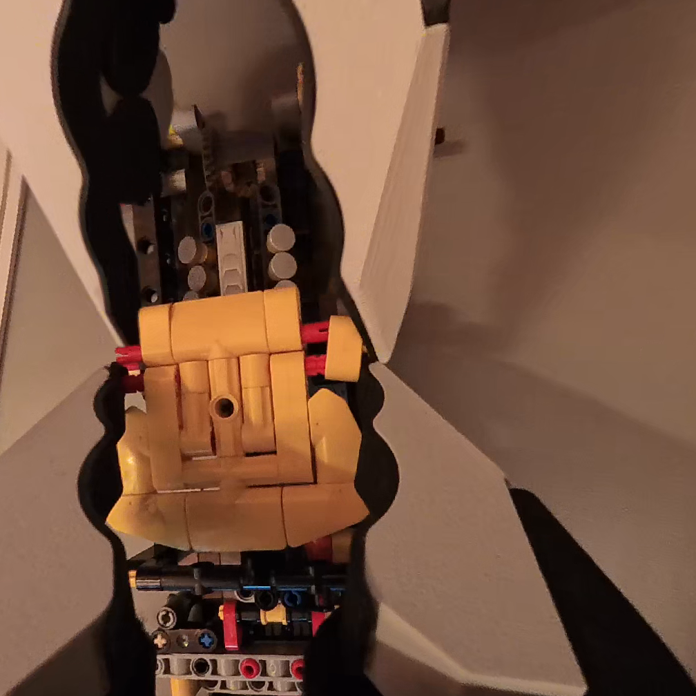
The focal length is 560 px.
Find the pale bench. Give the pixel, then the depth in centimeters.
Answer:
[660,257], 19.7 centimeters

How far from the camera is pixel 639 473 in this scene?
0.619ft

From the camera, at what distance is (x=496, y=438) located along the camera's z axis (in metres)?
0.191

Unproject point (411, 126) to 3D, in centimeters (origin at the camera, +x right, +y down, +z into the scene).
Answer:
(0.9, -3.6, 10.4)

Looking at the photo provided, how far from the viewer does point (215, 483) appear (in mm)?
129

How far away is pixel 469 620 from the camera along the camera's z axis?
2.78 inches

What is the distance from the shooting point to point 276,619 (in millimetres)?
159

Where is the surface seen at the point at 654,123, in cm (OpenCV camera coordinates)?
(9.0, -6.5, 20.1)

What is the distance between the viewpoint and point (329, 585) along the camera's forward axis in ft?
0.493

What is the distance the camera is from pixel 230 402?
0.437ft

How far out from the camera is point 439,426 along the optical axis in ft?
0.364

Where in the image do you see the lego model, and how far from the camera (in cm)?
(230, 443), 12.9 cm
